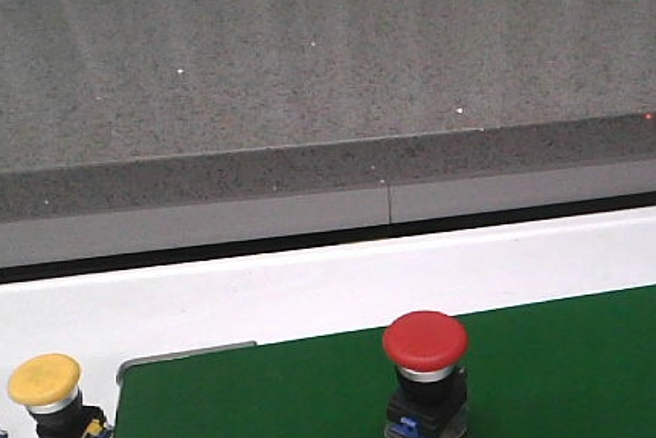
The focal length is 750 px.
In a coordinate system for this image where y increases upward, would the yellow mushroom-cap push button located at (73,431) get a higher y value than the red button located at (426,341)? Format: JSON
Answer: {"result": "no"}
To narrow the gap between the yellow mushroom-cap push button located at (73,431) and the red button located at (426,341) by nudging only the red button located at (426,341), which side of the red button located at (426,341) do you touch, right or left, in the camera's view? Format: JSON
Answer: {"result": "right"}
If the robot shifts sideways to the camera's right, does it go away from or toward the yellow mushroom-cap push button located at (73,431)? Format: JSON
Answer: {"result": "away from"}
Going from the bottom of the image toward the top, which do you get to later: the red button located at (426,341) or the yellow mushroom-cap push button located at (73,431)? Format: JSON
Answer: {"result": "the red button"}
